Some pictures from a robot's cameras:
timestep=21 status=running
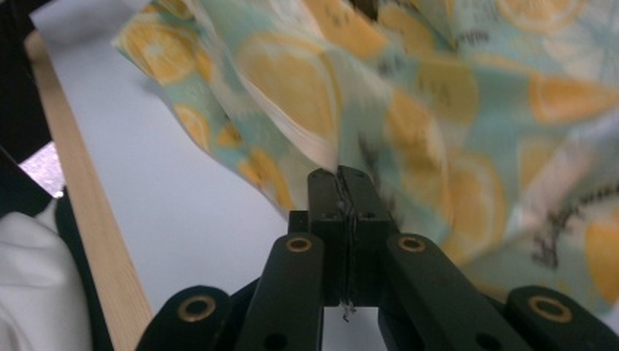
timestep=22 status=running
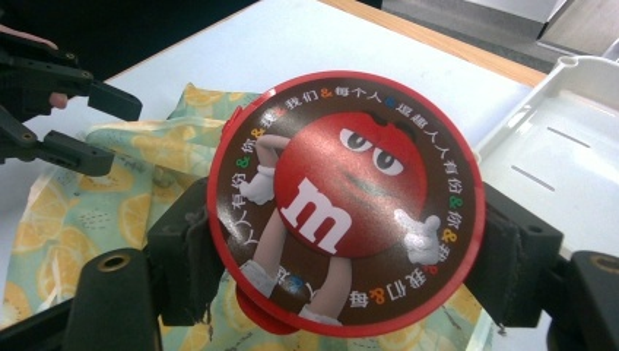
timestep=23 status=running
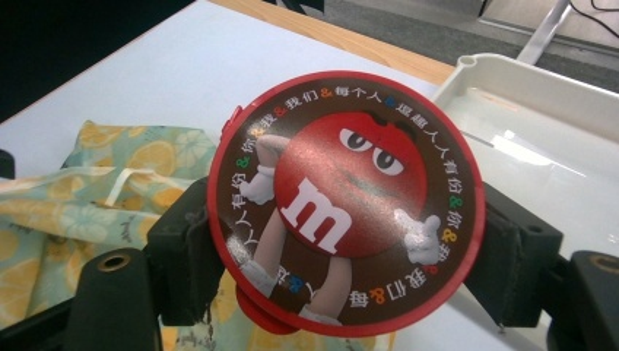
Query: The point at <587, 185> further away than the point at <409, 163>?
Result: yes
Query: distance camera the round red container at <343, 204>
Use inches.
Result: 2.9 inches
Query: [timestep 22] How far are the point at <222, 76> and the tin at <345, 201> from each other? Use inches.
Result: 13.9 inches
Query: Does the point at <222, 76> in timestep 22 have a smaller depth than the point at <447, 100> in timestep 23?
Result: no
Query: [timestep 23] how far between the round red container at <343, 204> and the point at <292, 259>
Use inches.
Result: 0.7 inches
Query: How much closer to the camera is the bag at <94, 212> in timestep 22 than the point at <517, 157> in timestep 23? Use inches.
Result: 2.2 inches
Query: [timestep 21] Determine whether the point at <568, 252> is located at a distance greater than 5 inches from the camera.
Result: no
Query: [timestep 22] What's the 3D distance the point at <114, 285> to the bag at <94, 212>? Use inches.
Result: 7.5 inches
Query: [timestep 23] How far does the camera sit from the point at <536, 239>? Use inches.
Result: 2.6 inches
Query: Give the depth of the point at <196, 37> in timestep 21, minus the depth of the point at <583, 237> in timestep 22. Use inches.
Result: -1.5 inches
